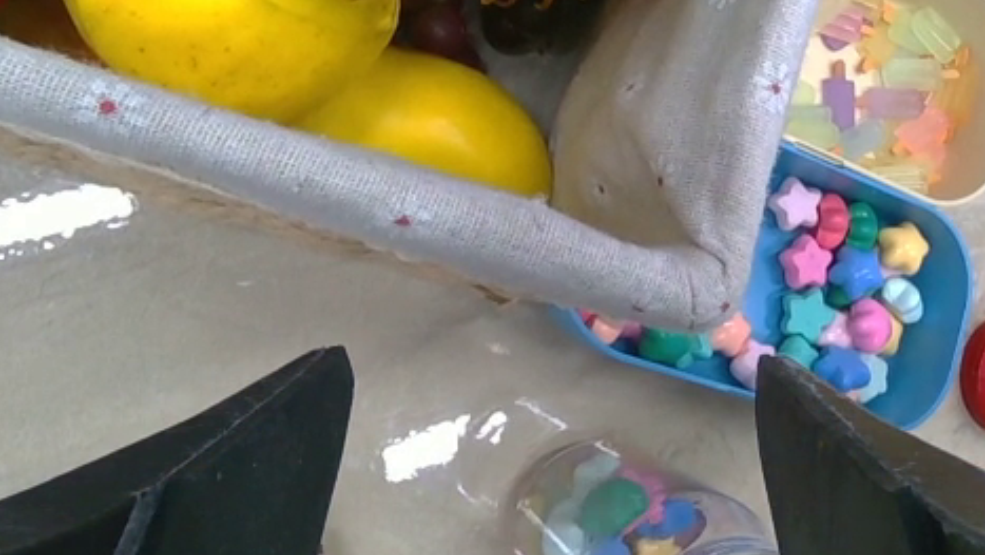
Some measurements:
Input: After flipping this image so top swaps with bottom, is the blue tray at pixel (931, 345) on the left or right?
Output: right
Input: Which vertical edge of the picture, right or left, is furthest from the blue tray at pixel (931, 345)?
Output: left
